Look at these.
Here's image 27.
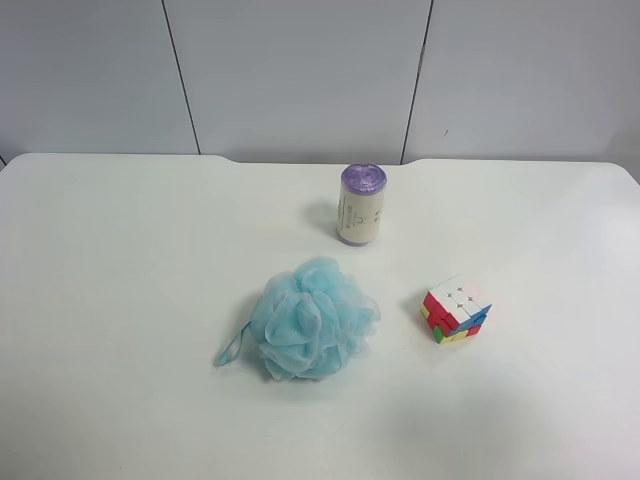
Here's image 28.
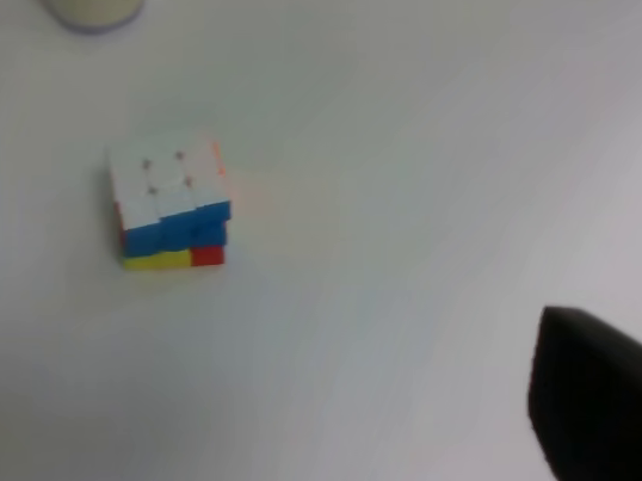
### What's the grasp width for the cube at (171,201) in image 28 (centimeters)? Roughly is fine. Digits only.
6

